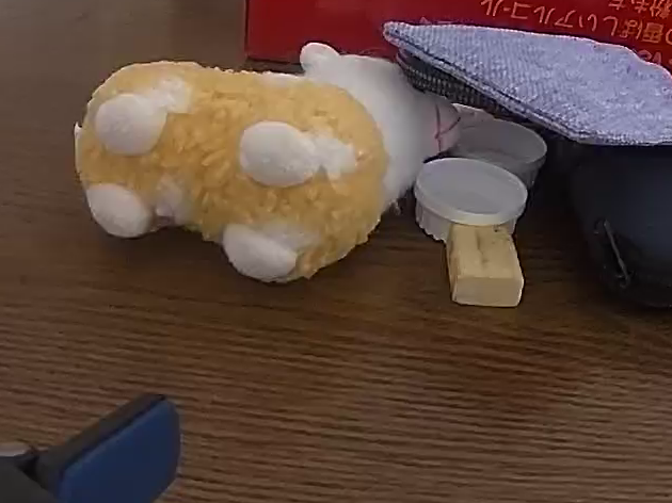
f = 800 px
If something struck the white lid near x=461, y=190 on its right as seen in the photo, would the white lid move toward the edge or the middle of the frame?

The middle

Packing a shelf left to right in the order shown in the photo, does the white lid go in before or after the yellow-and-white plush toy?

After

